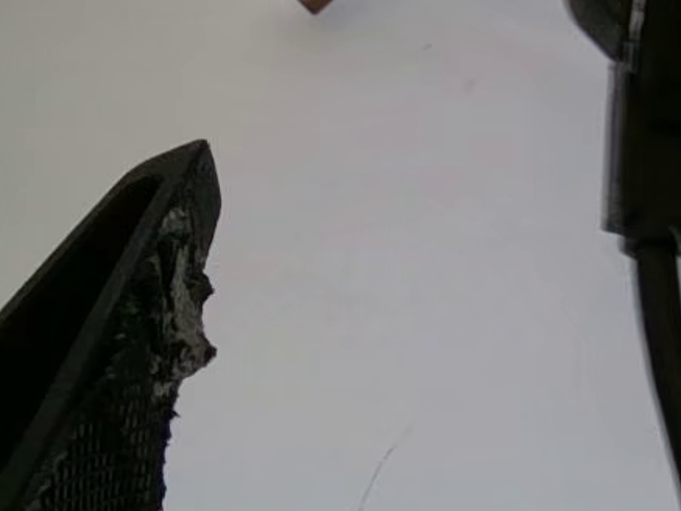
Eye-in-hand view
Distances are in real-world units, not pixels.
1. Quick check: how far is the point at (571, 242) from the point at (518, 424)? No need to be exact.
12cm.
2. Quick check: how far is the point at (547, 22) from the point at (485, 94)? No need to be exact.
7cm.
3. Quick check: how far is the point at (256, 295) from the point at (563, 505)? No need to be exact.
21cm.
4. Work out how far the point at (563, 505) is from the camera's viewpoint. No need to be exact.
55cm.
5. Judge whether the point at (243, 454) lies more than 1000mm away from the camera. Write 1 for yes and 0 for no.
0
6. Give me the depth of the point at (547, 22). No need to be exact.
67cm.
